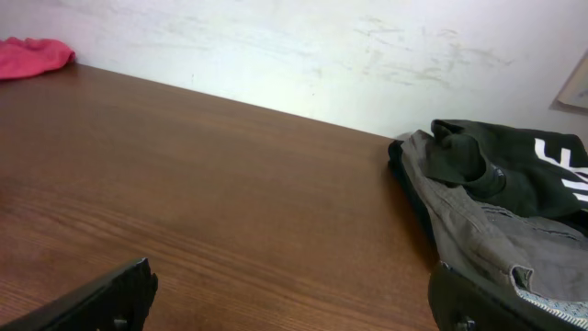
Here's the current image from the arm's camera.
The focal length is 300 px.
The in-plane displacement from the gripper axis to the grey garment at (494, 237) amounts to 18.8 cm to the right and 10.4 cm down.
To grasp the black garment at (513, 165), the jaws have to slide right.
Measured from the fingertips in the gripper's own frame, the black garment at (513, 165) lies 27.8 cm to the right, 8.4 cm down and 26.9 cm forward.
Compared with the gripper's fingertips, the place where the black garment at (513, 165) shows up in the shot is higher.
